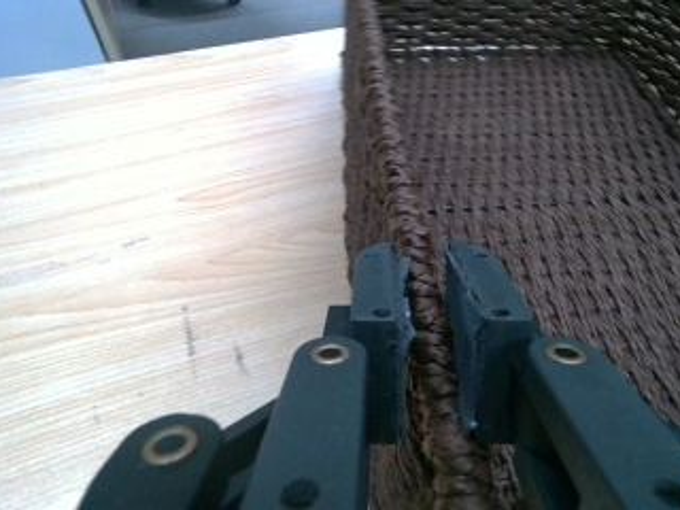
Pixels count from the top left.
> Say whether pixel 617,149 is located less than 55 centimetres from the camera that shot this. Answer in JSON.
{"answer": true}
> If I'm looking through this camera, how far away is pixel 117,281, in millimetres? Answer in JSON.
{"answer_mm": 253}
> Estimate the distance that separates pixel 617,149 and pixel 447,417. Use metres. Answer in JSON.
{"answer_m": 0.278}
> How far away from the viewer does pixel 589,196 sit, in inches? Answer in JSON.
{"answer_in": 10.3}
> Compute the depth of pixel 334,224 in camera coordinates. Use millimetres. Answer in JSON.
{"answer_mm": 279}
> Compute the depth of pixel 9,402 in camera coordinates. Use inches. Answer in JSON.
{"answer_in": 8.4}
